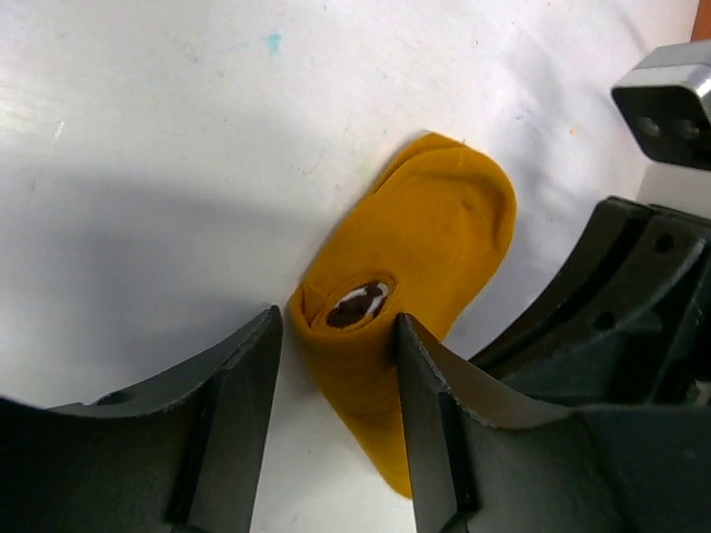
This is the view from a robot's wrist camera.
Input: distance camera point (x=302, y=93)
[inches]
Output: 5.8 in
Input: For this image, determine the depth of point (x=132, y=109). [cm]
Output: 11.5 cm
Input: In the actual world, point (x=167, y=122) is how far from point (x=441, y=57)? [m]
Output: 0.121 m
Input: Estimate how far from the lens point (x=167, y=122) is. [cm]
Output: 12.2 cm
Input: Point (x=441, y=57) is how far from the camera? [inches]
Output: 7.3 in
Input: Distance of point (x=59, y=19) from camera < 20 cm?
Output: yes
